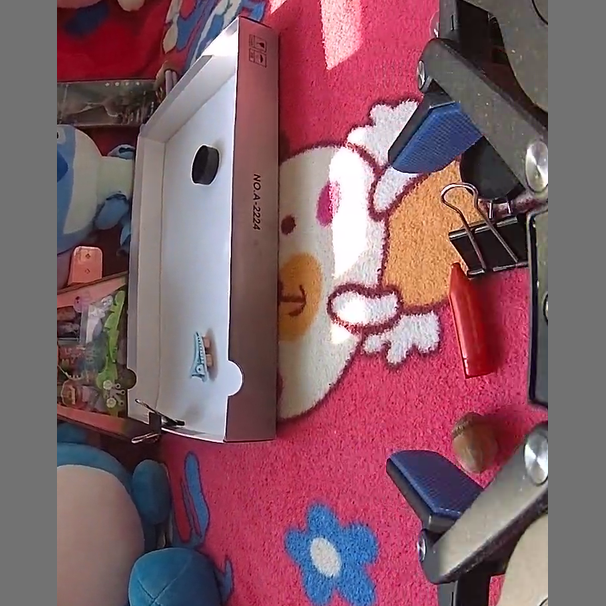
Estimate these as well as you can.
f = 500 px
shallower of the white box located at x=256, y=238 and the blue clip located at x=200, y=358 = the white box
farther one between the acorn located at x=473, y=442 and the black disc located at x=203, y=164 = the black disc
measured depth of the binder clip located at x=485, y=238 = 18.0 centimetres
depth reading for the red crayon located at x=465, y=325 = 18.5 centimetres
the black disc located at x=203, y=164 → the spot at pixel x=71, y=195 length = 15.8 centimetres
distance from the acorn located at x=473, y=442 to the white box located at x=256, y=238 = 18.5 centimetres
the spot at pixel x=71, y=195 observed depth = 45.6 centimetres
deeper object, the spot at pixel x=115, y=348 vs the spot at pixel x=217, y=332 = the spot at pixel x=115, y=348
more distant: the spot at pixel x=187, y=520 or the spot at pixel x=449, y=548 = the spot at pixel x=187, y=520
